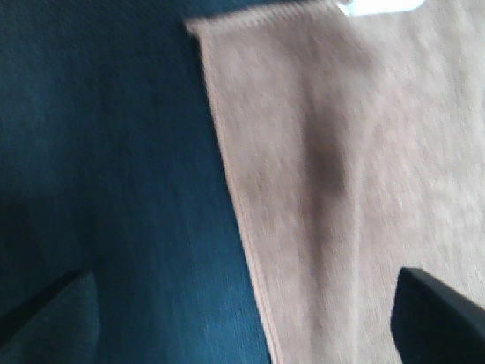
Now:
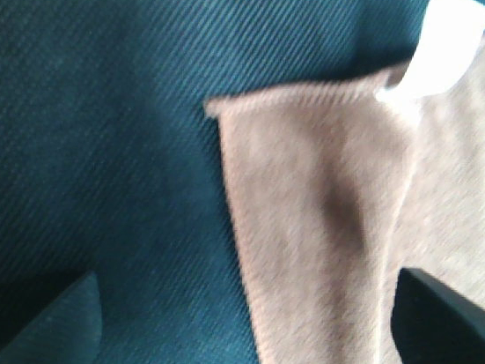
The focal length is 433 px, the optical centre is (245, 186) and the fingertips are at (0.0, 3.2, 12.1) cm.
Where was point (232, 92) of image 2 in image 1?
[212, 11]
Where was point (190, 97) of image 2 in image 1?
[173, 15]
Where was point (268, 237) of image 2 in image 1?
[254, 157]
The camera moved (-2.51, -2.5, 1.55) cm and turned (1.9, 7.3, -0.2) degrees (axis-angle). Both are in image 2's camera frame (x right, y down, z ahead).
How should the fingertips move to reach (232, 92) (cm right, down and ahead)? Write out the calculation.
Same point in image 1: (212, 11)
Lens distortion: small
Without the rotation = (212, 11) rotated by (-1.9, -7.3, 0.2) degrees = (157, 24)
Parallax in x = 157 - 232 = -75 px
Pixels from centre = 157 - 245 = -88 px
Depth = (focal length * move right - pixels from centre * move ahead) / parallax = (433 * (-2.51) - (-88) * 1.55) / (-75) = (-1086.83 - (-136.4)) / (-75) = -950.43 / (-75) = 12.7 cm
Right of the camera = (x - centre x) * depth / focal length = (232 - 245) * 12.7 / 433 = -0.4 cm
Down from the camera = (y - centre y) * depth / focal length = (92 - 186) * 12.7 / 433 = -2.8 cm
From the fingertips = (right, down, depth) - fingertips = (-0.4, -2.8, 12.7) - (0.0, 3.2, 12.1) = (-0.4, -6.0, 0.6) cm
Between the fingers? no
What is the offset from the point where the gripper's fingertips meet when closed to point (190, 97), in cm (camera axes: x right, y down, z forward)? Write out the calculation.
Same point in image 1: (173, 15)
Lens distortion: small
Without the rotation = (173, 15) rotated by (-1.9, -7.3, 0.2) degrees = (117, 26)
Parallax in x = 117 - 190 = -73 px
Pixels from centre = 117 - 245 = -128 px
Depth = (focal length * move right - pixels from centre * move ahead) / parallax = (433 * (-2.51) - (-128) * 1.55) / (-73) = (-1086.83 - (-198.4)) / (-73) = -888.43 / (-73) = 12.2 cm
Right of the camera = (x - centre x) * depth / focal length = (190 - 245) * 12.2 / 433 = -1.5 cm
Down from the camera = (y - centre y) * depth / focal length = (97 - 186) * 12.2 / 433 = -2.5 cm
From the fingertips = (right, down, depth) - fingertips = (-1.5, -2.5, 12.2) - (0.0, 3.2, 12.1) = (-1.5, -5.7, 0.1) cm
Between the fingers? no
